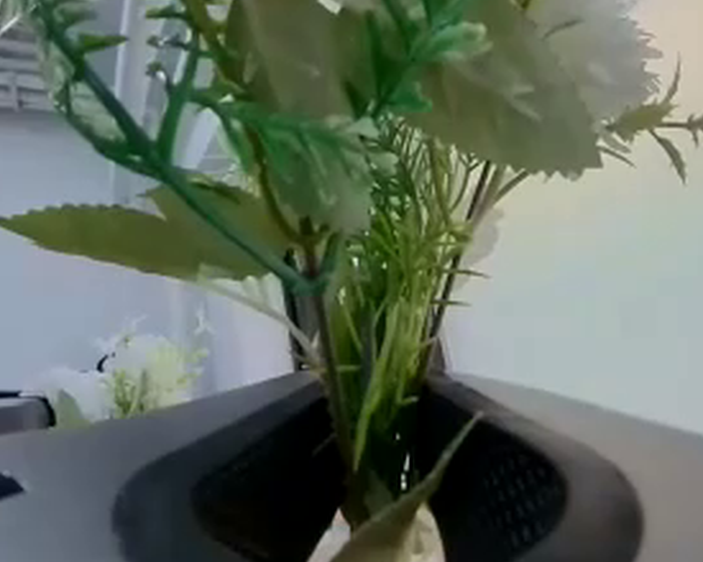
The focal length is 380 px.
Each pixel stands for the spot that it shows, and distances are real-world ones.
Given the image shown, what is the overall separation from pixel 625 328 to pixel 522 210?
35.9cm

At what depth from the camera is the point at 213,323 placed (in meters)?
2.011

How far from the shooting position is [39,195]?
75.83 inches

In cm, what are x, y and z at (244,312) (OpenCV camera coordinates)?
(-48.3, 15.2, 177.5)

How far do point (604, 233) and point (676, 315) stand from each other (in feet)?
0.725

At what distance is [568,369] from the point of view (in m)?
0.843

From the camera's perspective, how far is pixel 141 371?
0.234 meters

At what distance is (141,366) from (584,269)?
2.733 feet

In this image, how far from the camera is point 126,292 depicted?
213.7 cm

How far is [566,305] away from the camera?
0.825 m

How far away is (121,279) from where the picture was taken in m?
2.125

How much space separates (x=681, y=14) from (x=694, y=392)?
745 millimetres

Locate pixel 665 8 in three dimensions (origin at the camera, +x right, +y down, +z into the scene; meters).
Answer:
(0.613, -0.492, 0.475)

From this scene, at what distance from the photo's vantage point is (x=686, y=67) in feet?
1.595

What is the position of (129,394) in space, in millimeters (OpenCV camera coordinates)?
(-136, 75, 231)

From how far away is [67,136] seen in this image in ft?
6.594
